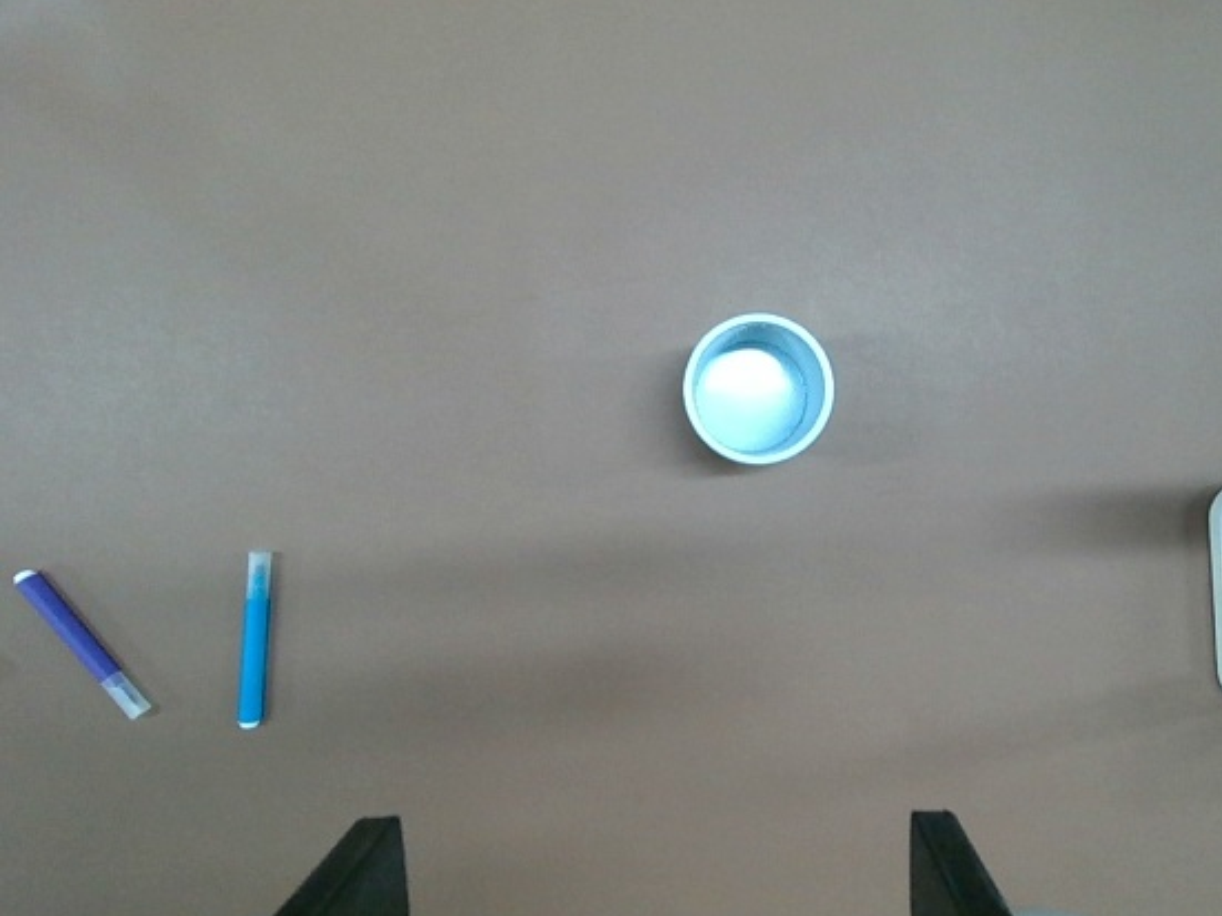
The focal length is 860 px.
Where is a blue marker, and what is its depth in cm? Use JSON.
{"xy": [258, 668], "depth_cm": 62.0}
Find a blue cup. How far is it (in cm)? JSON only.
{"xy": [690, 393], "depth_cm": 51.8}
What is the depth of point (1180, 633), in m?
0.628
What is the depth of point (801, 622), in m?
0.628
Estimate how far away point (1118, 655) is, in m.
0.630
